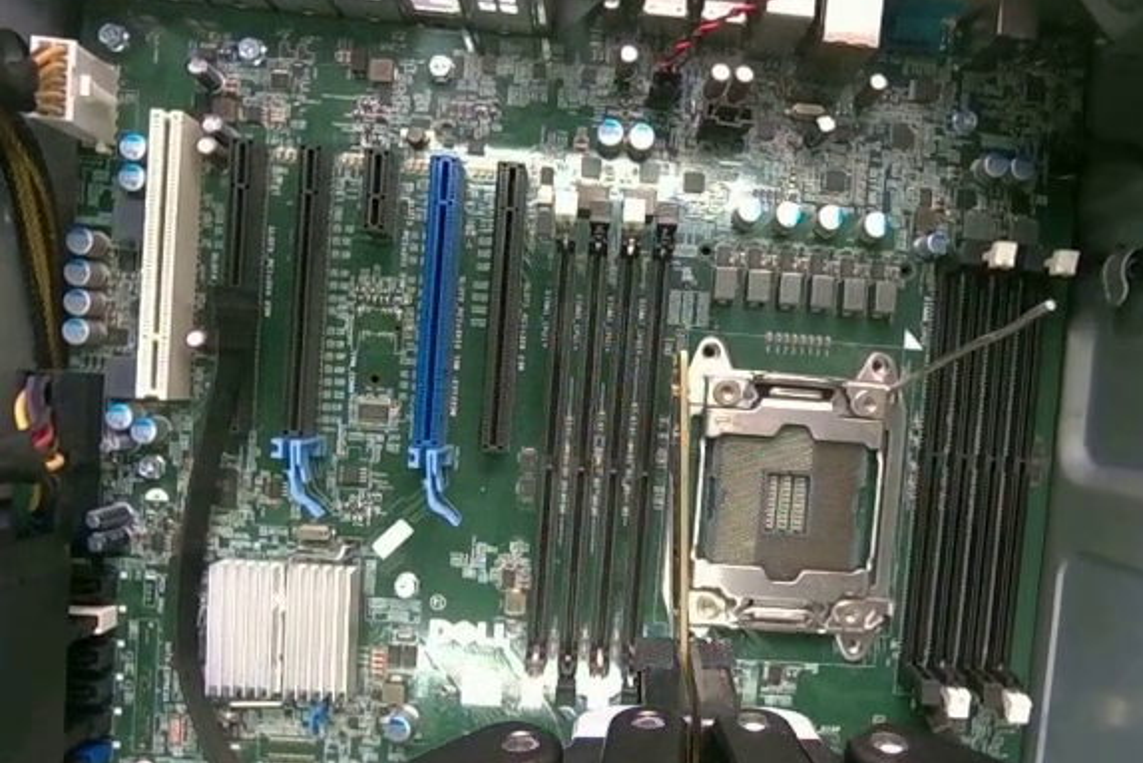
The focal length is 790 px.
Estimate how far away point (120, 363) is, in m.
0.243
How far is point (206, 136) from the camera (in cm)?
23.7
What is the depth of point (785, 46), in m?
0.246
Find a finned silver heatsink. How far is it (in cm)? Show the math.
Location: (281, 634)
Opposite edges: (206, 628), (355, 633)
Apparent size = sqrt((355 - 206)^2 + (633 - 628)^2) = 149 px
Physical size: about 4.5 cm
Distance = focal length * physical size / apparent size = 790 * 4.5 / 149 = 23.9 cm
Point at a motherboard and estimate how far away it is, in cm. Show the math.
Location: (542, 269)
Opposite edges: (107, 445), (1053, 438)
Apparent size = sqrt((1053 - 107)^2 + (445 - 438)^2) = 946 px
Physical size: about 30.3 cm
Distance = focal length * physical size / apparent size = 790 * 30.3 / 946 = 25.3 cm
